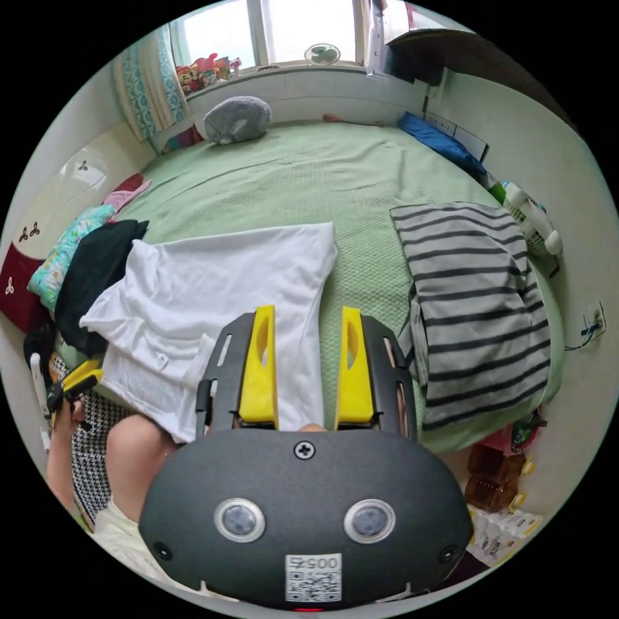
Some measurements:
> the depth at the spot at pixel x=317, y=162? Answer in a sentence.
From the lens, the spot at pixel x=317, y=162 is about 441 mm away.
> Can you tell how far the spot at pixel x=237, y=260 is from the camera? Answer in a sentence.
The distance between the camera and the spot at pixel x=237, y=260 comes out to 295 mm.
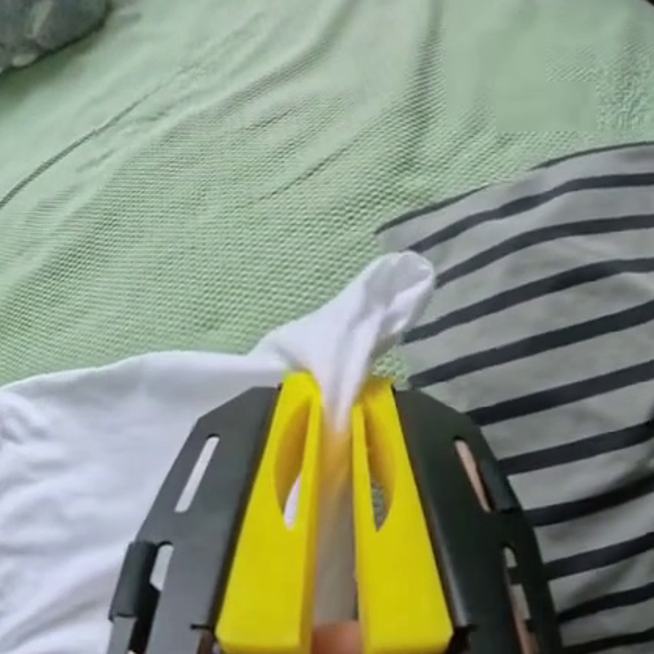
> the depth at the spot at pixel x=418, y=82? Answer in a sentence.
From the lens, the spot at pixel x=418, y=82 is about 463 mm away.
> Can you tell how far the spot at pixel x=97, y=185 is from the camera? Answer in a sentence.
The distance between the camera and the spot at pixel x=97, y=185 comes out to 513 mm.
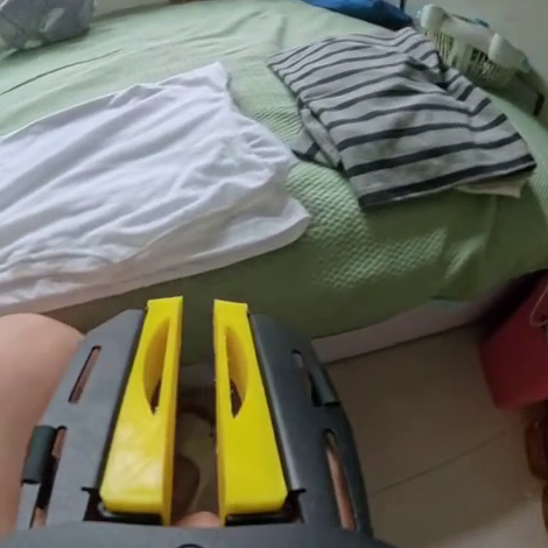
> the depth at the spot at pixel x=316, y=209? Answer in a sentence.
From the lens, the spot at pixel x=316, y=209 is about 342 mm away.
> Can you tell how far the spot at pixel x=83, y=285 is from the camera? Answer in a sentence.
The distance between the camera and the spot at pixel x=83, y=285 comes out to 273 mm.
